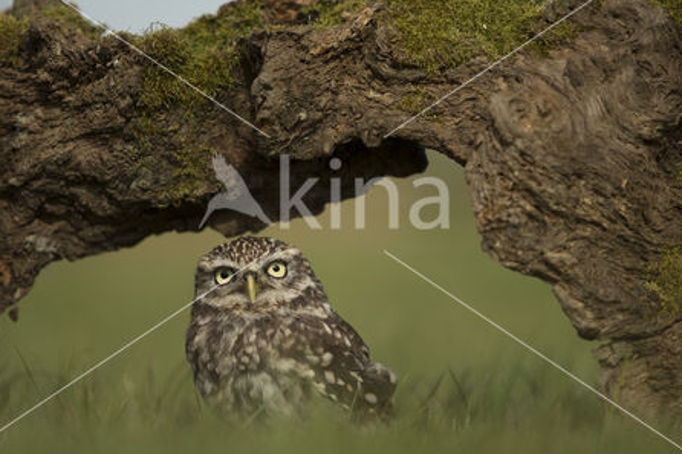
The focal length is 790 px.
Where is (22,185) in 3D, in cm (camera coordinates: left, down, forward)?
(199, -26, 491)

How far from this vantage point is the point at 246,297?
4606mm

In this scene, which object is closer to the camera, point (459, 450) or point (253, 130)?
point (459, 450)

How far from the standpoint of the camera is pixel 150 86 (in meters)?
4.67

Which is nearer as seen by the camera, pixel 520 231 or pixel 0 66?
pixel 520 231

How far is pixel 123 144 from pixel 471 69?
2116 mm

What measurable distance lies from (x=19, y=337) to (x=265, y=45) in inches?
166

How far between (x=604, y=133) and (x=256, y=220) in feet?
7.59

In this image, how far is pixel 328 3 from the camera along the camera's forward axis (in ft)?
16.3

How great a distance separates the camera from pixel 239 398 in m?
4.34

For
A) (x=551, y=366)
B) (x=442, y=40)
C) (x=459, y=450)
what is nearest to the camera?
(x=459, y=450)

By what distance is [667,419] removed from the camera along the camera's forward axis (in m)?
4.29

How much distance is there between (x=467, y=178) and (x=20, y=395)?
306 cm

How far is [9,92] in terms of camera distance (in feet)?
15.8

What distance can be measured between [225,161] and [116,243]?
1.04 m

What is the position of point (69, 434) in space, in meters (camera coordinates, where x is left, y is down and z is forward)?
(1.35, 1.03, 3.97)

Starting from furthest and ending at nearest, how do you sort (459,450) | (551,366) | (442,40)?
(551,366) > (442,40) > (459,450)

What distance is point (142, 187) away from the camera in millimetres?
4810

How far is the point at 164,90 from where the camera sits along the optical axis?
4.69 m

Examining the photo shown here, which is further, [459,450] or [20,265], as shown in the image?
[20,265]

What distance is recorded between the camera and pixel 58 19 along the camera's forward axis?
5.28 metres

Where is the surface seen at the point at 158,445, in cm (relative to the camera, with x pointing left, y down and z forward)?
(84, 101, 369)

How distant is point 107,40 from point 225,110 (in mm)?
806
